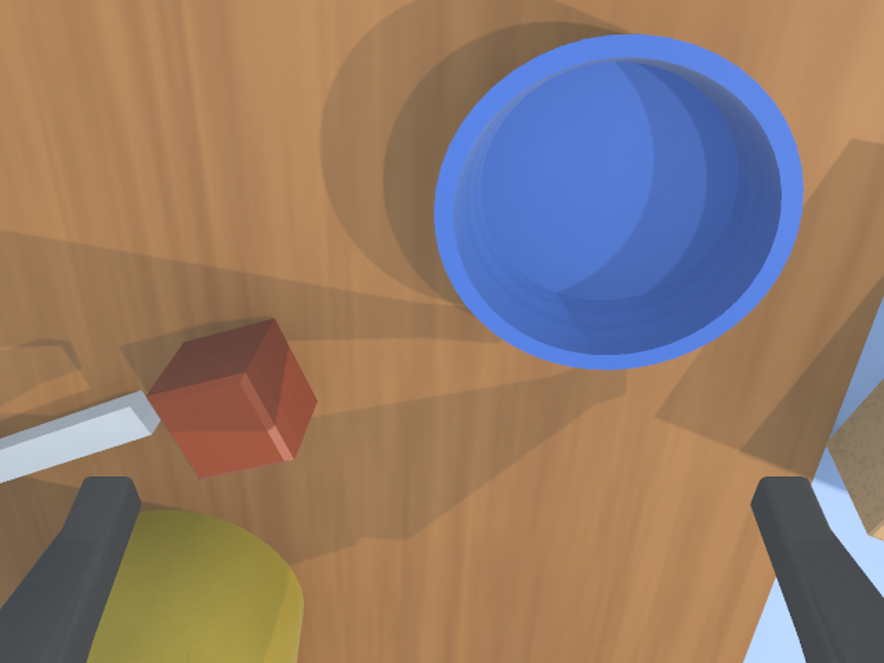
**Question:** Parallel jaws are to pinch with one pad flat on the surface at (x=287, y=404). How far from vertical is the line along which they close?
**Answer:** roughly 90 deg

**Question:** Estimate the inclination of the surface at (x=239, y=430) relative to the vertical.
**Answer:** roughly 90 deg

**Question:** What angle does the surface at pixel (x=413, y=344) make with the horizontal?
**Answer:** roughly 0 deg

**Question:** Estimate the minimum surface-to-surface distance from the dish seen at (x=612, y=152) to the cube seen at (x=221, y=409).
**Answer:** roughly 4.6 cm

